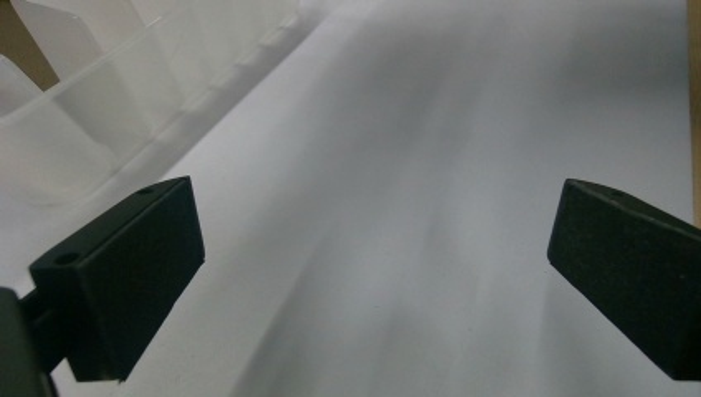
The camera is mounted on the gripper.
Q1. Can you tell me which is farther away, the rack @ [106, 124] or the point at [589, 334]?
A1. It would be the rack @ [106, 124].

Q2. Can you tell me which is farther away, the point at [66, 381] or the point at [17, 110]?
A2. It would be the point at [17, 110].

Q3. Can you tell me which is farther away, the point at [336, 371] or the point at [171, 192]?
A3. It would be the point at [336, 371].

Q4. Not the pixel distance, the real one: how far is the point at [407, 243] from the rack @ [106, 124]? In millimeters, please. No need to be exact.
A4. Somewhere around 142 millimeters.

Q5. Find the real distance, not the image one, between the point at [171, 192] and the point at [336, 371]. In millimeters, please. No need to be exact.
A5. Best guess: 78 millimeters.

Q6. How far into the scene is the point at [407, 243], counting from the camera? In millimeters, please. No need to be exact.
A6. Its depth is about 147 millimeters.

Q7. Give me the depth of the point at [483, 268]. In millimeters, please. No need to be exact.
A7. Looks like 139 millimeters.

